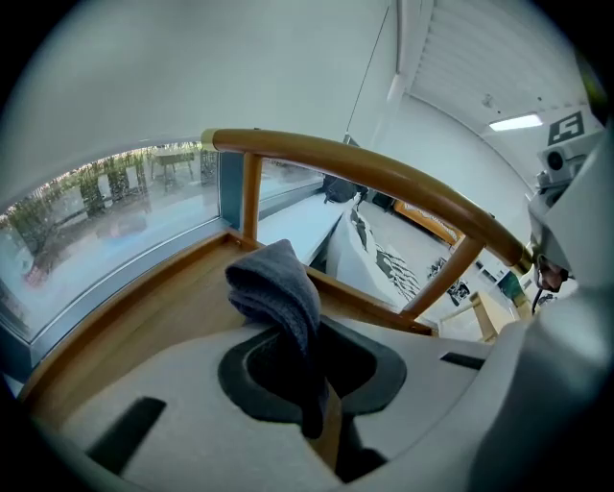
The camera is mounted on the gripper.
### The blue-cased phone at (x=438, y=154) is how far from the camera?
No blue-cased phone in view, so I can't say.

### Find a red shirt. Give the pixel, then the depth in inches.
No red shirt in view, so I can't say.

